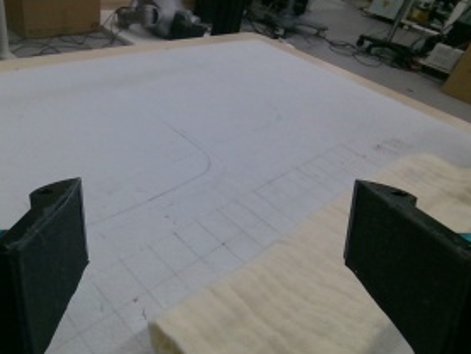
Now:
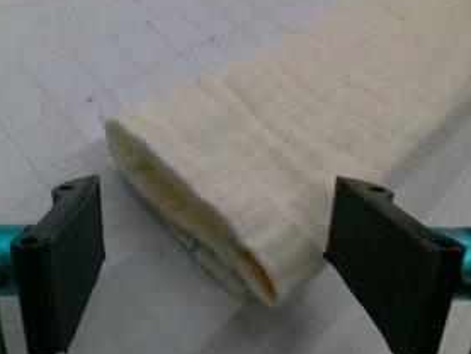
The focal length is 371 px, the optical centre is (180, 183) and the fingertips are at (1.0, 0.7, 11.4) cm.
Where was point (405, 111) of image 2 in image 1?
[368, 305]
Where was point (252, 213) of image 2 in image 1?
out of view
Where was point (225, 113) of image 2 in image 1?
[232, 313]
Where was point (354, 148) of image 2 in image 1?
[332, 336]
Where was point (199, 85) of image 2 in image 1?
[213, 293]
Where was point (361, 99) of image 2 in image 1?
[333, 296]
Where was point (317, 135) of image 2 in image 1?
[302, 326]
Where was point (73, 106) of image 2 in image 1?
[124, 305]
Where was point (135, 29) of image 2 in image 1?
[166, 239]
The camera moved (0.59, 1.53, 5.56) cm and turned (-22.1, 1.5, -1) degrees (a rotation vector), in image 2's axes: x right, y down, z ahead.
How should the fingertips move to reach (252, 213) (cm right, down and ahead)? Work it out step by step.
Match in image 1: out of view, so can't triangulate
Depth by eye ~ 10.4 cm
Right of the camera = (x - centre x) * depth / focal length = (252 - 180) * 10.4 / 371 = 2.0 cm
Down from the camera = (y - centre y) * depth / focal length = (213 - 183) * 10.4 / 371 = 0.8 cm
Offset = (right, down, depth) - fingertips = (2.0, 0.8, 10.4) - (1.0, 0.7, 11.4) = (1.0, 0.1, -1.0) cm
Between the fingers? yes
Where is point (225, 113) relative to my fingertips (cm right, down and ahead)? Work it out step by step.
Match in image 1: (232, 313)
Lens distortion: small
Corrected for the turn = (232, 313) rotated by (22.1, -1.5, 1) degrees = (218, 166)
Shift in y = 166 - 113 = 53 px
Pixels from centre = 166 - 183 = -17 px
Depth = (focal length * move down - pixels from centre * move ahead) / shift = (371 * 1.53 - (-17) * 5.56) / 53 = (567.63 - (-94.52)) / 53 = 662.15 / 53 = 12.5 cm
Right of the camera = (x - centre x) * depth / focal length = (225 - 180) * 12.5 / 371 = 1.5 cm
Down from the camera = (y - centre y) * depth / focal length = (113 - 183) * 12.5 / 371 = -2.4 cm
Offset = (right, down, depth) - fingertips = (1.5, -2.4, 12.5) - (1.0, 0.7, 11.4) = (0.5, -3.1, 1.1) cm
Between the fingers? no
